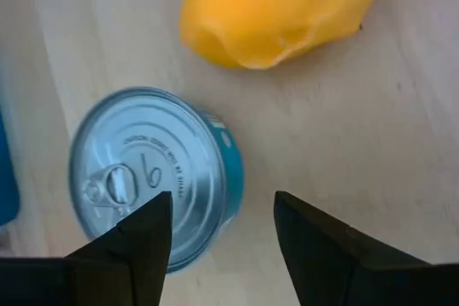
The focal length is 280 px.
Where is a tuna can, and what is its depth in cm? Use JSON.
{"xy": [153, 147], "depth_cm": 12.3}
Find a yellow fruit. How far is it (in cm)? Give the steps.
Pixel: (246, 33)
Endpoints: (181, 34), (350, 34)
Size in pixels = 350 − 181 = 169 px
Actual size ≈ 6.5 cm
Distance = focal length × actual size / size in pixels = 280 × 6.5 / 169 = 10.8 cm
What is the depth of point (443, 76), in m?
0.109
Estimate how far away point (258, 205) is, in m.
0.140
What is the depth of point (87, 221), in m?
0.139
